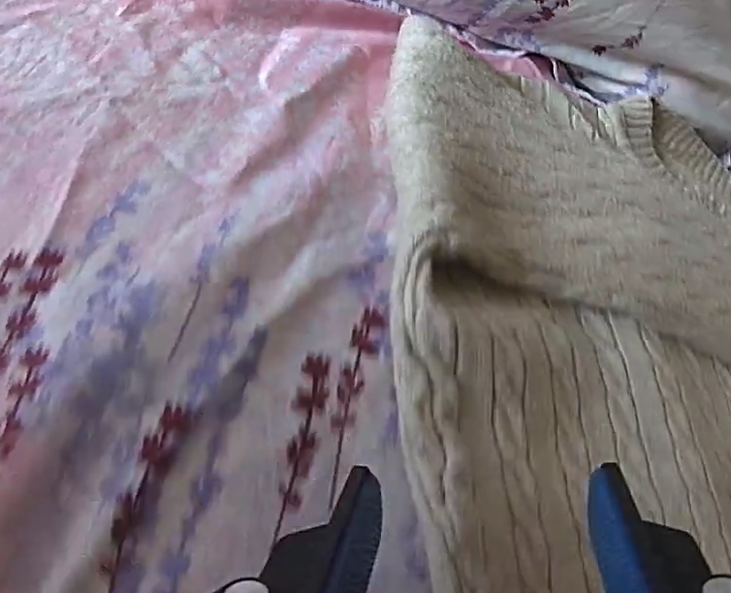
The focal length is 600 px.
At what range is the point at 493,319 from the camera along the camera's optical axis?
0.612ft

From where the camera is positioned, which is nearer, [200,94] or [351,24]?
[200,94]

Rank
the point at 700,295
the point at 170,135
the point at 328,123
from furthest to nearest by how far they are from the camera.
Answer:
the point at 700,295
the point at 328,123
the point at 170,135

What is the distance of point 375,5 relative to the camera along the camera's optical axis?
309 mm

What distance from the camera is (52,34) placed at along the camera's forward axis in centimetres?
20.1

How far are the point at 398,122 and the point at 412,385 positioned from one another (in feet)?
0.378

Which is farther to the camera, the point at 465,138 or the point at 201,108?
the point at 465,138

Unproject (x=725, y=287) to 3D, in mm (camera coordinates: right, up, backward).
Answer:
(195, 8, -283)

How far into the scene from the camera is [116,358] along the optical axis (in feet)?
0.460

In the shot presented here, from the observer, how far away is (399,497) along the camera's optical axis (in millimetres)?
150

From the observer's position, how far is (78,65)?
19.6cm

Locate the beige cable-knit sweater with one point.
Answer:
(617, 384)

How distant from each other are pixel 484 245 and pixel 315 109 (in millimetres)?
93

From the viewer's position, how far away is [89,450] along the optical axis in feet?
0.409

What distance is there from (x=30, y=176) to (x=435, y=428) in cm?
14.4

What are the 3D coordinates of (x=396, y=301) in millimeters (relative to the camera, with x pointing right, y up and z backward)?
(9, -2, -175)

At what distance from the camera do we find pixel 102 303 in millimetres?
147

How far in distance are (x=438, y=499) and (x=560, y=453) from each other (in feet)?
0.155

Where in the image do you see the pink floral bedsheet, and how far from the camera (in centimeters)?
(54, 209), 15.8 centimeters
